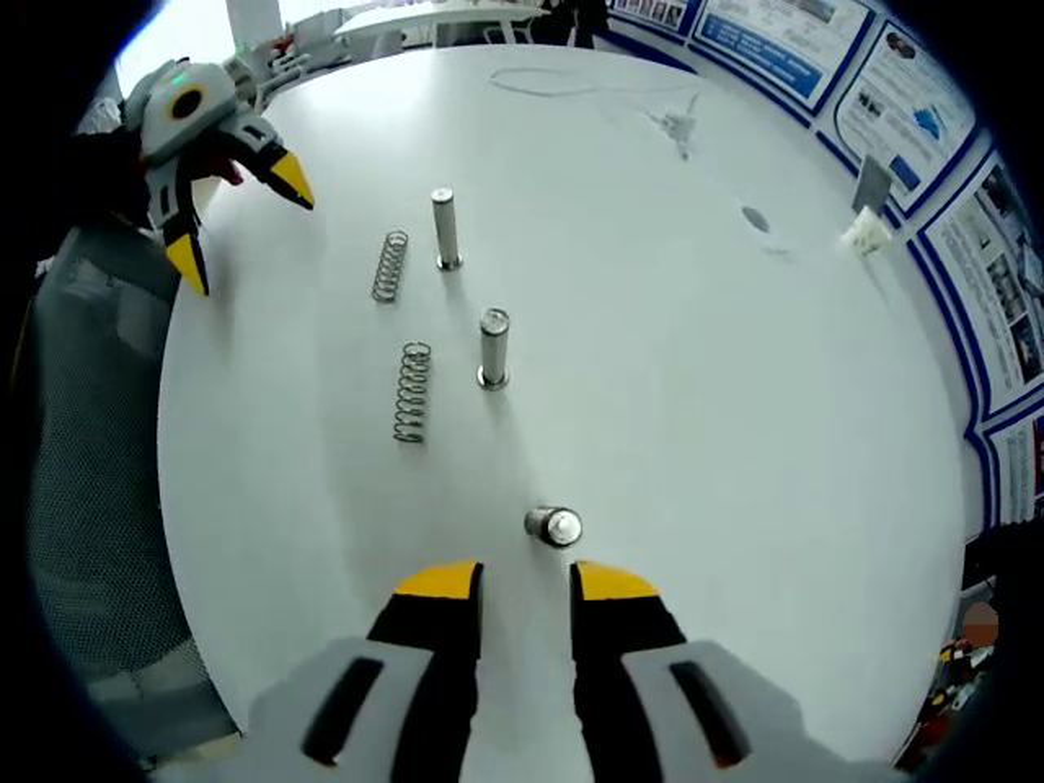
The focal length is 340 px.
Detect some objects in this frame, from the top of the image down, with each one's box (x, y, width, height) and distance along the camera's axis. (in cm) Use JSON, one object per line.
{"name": "metal pin", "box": [431, 188, 32, 83], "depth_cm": 19.6}
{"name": "metal spring", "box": [372, 230, 37, 73], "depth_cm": 20.0}
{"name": "metal pin", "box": [478, 308, 33, 84], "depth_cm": 16.9}
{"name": "metal spring", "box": [393, 341, 39, 103], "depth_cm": 18.0}
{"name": "metal pin", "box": [525, 506, 57, 42], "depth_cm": 11.1}

